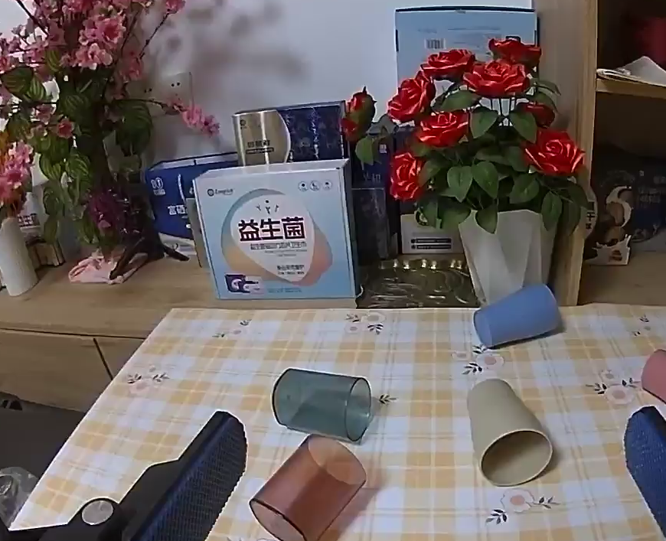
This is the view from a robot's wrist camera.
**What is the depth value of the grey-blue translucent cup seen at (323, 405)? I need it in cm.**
~47.0 centimetres

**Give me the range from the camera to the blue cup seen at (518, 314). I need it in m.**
~0.590 metres

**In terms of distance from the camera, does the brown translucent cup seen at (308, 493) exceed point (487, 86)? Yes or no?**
no

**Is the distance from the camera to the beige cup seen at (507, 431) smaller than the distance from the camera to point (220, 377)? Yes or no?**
yes

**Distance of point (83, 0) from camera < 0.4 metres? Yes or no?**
no

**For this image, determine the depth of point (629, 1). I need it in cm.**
~68.4 centimetres

